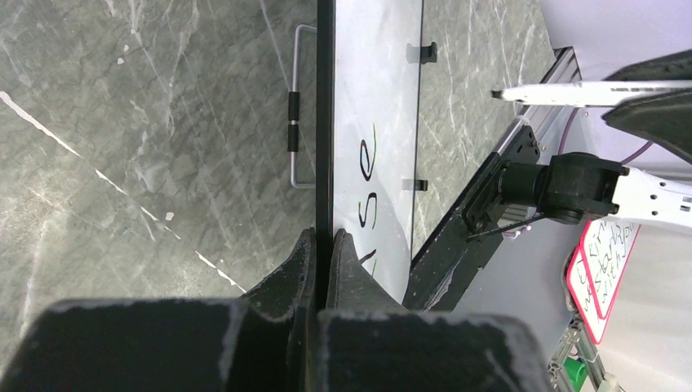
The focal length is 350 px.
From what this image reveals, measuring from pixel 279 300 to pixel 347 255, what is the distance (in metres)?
0.037

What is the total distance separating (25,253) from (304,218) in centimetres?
21.8

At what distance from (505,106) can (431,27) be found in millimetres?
189

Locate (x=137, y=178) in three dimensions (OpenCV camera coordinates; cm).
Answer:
(-16.2, -1.5, 27.2)

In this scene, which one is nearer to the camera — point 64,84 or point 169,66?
point 64,84

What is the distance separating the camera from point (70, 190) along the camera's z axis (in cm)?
25.0

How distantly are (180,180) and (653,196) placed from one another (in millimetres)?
503

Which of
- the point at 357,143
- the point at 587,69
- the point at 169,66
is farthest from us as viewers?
the point at 587,69

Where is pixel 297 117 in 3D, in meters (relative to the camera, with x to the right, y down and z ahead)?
(-0.046, -0.078, 0.342)

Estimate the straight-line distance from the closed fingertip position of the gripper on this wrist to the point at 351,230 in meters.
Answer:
0.010

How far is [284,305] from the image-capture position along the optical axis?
73 mm

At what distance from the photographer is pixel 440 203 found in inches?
18.81

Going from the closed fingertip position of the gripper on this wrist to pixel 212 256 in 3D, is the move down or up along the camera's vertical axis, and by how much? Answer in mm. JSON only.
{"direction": "down", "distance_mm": 35}

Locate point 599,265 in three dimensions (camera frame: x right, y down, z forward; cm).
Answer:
(55.6, 14.6, 76.1)

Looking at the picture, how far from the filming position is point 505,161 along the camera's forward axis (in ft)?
1.753

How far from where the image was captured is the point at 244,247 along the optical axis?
12.98 inches

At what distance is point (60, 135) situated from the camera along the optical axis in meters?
0.243

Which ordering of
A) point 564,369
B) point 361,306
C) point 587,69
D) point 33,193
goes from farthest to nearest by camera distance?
point 564,369 > point 587,69 > point 33,193 > point 361,306

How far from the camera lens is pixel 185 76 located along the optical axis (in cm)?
28.1

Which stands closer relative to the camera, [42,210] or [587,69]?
[42,210]

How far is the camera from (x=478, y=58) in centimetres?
48.2

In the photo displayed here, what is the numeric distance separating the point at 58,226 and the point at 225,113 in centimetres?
14.8

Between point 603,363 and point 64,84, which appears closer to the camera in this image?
point 64,84

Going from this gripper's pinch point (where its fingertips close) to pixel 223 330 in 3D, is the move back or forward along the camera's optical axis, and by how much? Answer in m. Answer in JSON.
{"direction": "back", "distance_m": 0.112}

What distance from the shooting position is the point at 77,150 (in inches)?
9.81

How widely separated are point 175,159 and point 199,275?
103mm

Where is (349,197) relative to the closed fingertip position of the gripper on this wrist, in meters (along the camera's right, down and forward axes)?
(0.008, -0.018, 0.001)
